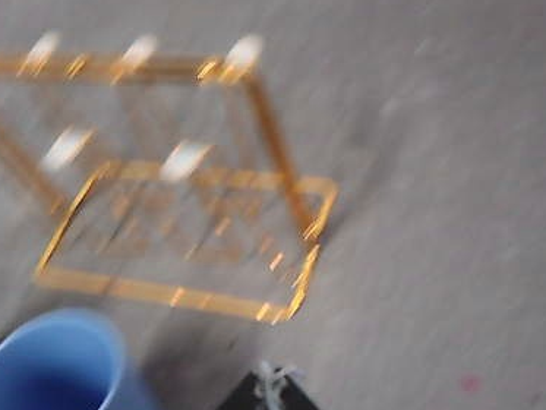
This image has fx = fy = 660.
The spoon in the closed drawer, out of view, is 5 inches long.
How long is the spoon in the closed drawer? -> 5 inches
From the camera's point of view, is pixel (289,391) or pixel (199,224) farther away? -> That would be pixel (199,224).
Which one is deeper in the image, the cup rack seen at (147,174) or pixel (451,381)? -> It would be the cup rack seen at (147,174).
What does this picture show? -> A gold-coloured wire rack with white tips stands on a grey surface, with part of a blue cup in the lower left and the tip of a gripper at the bottom edge.
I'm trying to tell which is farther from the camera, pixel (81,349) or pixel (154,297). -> Pixel (154,297) is the more distant one.
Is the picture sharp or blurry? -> Blurry, as if from motion
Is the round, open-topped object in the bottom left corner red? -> No, the round, open-topped object in the bottom left corner is blue.
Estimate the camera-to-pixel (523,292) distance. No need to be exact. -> It's 17 in away.
